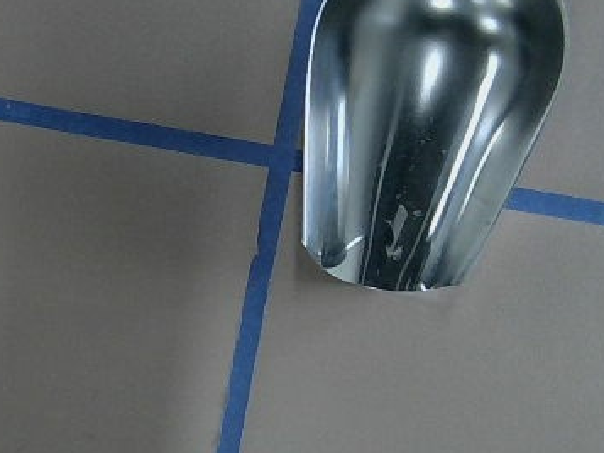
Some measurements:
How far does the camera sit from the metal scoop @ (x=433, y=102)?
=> 317 mm.
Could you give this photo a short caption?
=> Shiny metal scoop above a taped grey surface
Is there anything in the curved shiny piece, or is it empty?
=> The curved shiny piece looks empty.
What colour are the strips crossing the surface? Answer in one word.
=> Blue
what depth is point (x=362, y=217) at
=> 328 mm.
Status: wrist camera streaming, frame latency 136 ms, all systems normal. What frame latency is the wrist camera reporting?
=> The wrist camera is reporting a frame latency of 136 ms.
